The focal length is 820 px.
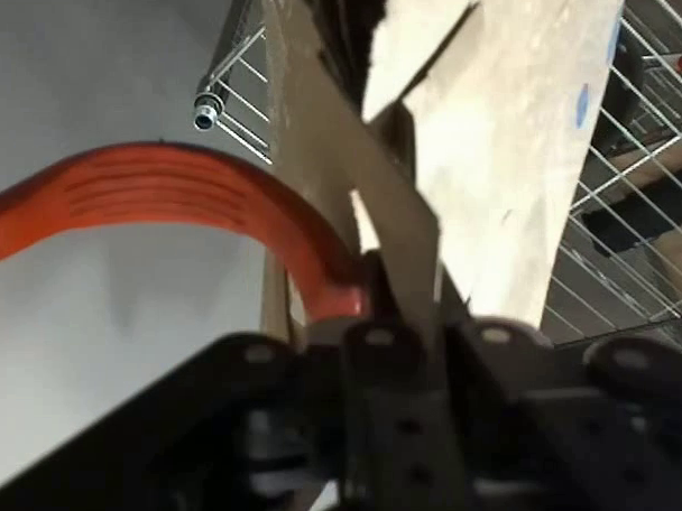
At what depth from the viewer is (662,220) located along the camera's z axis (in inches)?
44.80

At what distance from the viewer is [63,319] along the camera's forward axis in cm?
65.5

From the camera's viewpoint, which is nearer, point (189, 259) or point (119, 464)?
point (119, 464)

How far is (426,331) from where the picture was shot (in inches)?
5.52

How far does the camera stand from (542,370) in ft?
0.406

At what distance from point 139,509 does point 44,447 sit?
542mm

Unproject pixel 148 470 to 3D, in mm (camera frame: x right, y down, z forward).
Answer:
(-23, 25, 96)

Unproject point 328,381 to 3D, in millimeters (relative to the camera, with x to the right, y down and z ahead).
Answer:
(-2, 19, 126)

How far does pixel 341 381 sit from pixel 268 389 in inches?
0.49

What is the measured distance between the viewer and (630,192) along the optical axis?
1111 millimetres

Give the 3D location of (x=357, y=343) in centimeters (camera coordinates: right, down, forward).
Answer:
(0.2, 1.4, 12.9)

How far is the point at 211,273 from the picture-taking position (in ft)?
2.850

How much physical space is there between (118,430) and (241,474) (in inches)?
1.06

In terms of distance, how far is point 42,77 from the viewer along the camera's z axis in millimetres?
768

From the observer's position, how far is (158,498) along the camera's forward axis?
0.313ft

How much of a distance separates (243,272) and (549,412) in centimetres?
82.7

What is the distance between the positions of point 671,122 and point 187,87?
0.580m

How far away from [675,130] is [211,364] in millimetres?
992

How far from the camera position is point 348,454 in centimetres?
10.4
